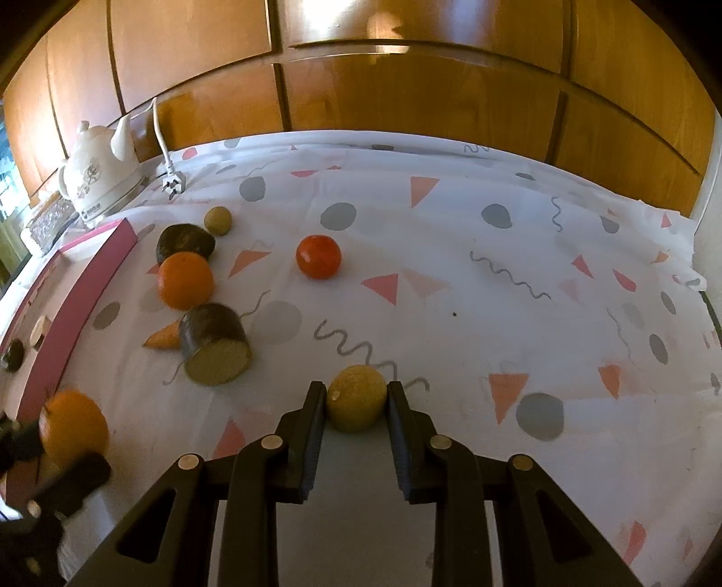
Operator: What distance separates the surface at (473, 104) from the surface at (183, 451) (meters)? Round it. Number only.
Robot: 0.44
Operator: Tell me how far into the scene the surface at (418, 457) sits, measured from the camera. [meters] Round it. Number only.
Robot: 0.08
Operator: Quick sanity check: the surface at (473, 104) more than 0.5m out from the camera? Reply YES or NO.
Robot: NO.
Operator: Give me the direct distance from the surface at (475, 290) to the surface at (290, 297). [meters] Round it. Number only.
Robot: 0.12
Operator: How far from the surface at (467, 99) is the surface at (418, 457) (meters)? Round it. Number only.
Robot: 0.39
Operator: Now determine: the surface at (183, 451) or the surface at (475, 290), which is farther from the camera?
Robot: surface at (475, 290)
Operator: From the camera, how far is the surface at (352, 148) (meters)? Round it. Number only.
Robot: 0.33
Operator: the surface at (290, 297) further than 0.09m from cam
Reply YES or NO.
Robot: YES.
